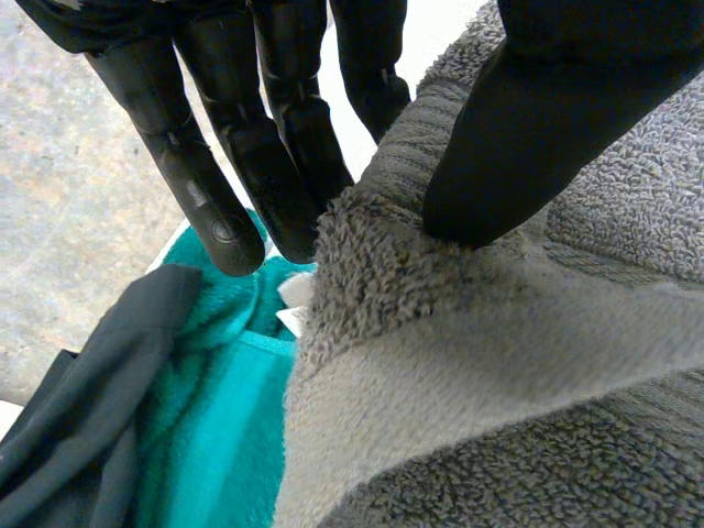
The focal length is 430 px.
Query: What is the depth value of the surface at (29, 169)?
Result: Roughly 50.6 centimetres
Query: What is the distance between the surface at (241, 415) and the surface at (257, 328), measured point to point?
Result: Roughly 5.4 centimetres
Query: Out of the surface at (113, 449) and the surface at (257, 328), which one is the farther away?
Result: The surface at (257, 328)
